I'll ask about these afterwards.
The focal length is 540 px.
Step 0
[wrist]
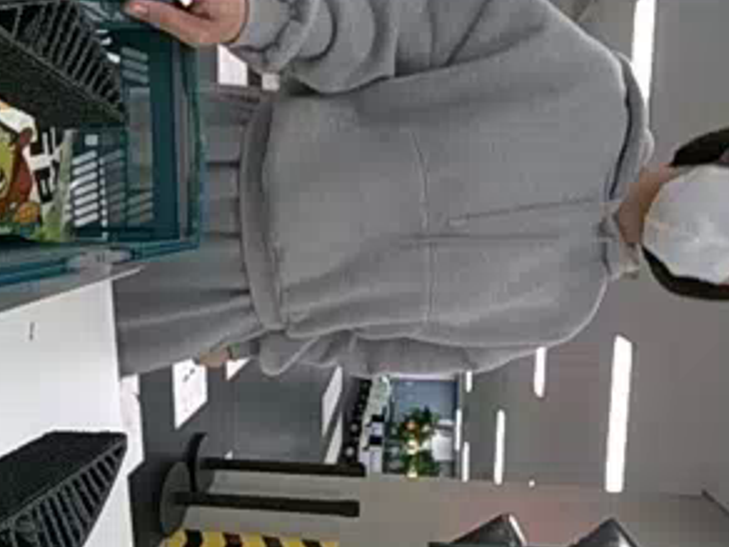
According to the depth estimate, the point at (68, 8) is 0.16 m from the camera.
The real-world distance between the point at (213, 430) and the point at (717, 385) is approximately 2.75 m.
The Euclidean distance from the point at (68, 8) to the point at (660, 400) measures 4.05 m.
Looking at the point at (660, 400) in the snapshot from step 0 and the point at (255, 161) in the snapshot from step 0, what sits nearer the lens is the point at (255, 161) in the snapshot from step 0.
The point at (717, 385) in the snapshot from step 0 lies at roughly 2.98 m from the camera.
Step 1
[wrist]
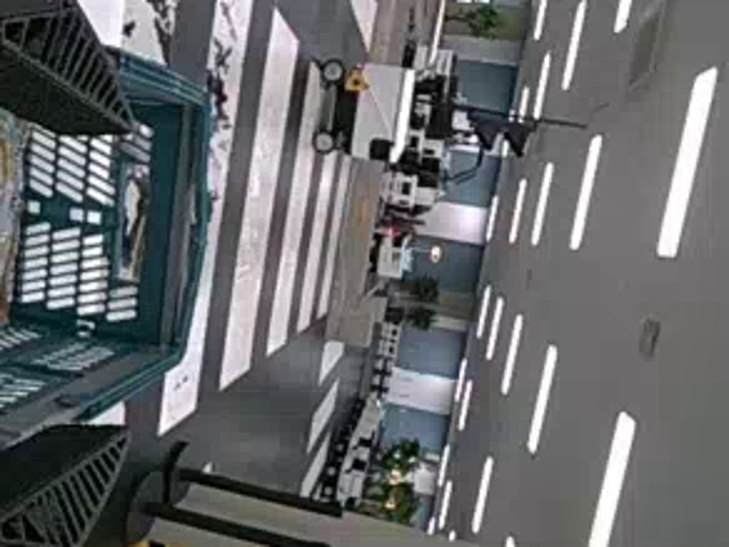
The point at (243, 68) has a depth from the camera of 2.70 m.
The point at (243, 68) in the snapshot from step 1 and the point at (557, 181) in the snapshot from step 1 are 5.99 m apart.
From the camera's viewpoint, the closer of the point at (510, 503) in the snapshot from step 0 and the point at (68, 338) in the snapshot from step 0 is the point at (68, 338) in the snapshot from step 0.
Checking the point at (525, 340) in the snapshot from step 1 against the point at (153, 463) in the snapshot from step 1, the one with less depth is the point at (153, 463) in the snapshot from step 1.
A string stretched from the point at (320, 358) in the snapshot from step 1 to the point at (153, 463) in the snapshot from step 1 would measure 4.28 m.
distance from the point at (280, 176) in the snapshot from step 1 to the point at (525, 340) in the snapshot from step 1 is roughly 5.29 m
